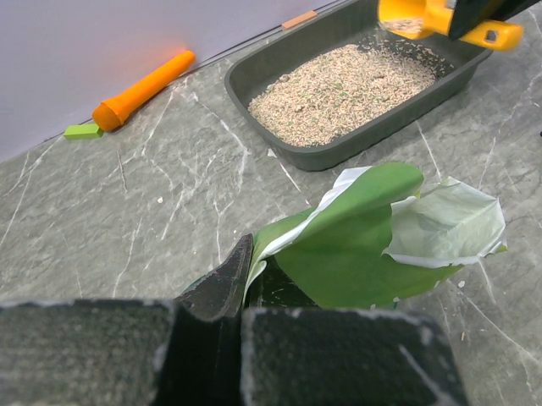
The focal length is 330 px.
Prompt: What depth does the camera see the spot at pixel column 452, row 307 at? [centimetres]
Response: 32.8 centimetres

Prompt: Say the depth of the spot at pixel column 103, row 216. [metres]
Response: 0.492 metres

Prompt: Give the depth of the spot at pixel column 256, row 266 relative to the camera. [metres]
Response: 0.106 metres

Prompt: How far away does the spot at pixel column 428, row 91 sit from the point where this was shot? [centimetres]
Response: 41.3 centimetres

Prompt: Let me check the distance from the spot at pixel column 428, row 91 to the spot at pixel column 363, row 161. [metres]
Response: 0.116 metres

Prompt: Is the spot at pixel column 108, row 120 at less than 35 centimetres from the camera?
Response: no

